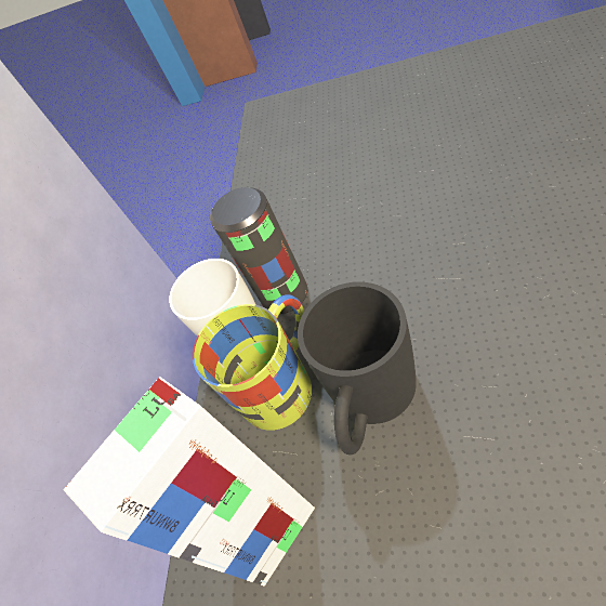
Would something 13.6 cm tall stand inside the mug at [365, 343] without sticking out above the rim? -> No.
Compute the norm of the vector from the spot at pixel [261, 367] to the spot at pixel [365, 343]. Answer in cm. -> 10.4 cm.
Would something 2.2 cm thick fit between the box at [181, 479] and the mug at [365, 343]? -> Yes.
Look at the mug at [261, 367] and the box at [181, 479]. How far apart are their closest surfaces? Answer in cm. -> 4.8 cm.
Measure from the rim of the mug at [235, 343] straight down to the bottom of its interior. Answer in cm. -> 8.8 cm.
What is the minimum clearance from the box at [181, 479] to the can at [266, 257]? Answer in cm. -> 17.2 cm.
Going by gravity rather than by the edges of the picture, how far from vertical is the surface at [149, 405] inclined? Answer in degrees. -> 90 deg.
